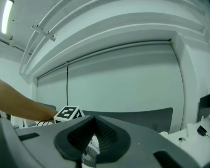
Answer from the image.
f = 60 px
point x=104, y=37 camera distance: 0.641m
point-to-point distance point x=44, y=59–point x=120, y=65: 1.595m
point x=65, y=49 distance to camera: 0.829m
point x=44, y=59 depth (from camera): 0.982m
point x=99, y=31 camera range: 0.704m
